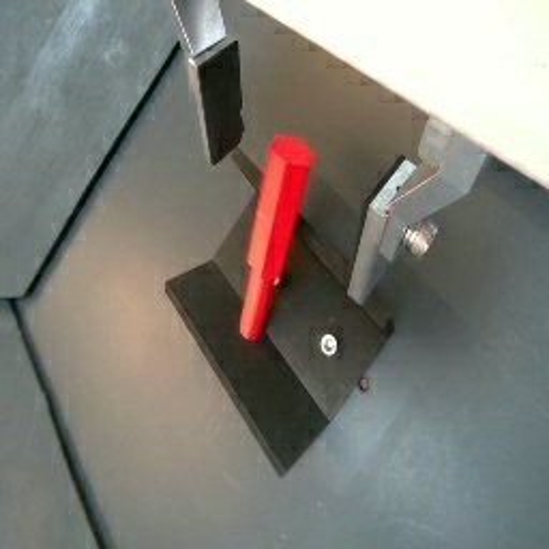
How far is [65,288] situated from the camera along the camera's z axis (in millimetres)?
316

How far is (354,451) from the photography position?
0.199 metres

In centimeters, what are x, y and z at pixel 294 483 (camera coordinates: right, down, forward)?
(1.7, 9.9, 20.9)

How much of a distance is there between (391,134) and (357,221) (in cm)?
5.0

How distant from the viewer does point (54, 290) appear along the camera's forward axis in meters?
0.321

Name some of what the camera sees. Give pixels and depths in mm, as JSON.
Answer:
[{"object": "matte dark fixture", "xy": [269, 365], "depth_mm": 211}]

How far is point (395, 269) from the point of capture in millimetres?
208

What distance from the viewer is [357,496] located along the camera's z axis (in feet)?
0.639

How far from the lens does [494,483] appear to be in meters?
0.172

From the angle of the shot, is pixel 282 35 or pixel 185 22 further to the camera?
pixel 282 35

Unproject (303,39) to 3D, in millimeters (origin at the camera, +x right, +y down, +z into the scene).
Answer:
(28, -138, 262)

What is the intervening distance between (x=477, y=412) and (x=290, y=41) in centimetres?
23.4

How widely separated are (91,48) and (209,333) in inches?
9.01

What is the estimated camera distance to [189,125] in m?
0.291

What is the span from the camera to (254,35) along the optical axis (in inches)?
11.07

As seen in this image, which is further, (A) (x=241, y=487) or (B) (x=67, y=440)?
(B) (x=67, y=440)

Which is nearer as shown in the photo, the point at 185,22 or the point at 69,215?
the point at 185,22

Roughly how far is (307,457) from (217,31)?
0.183 metres
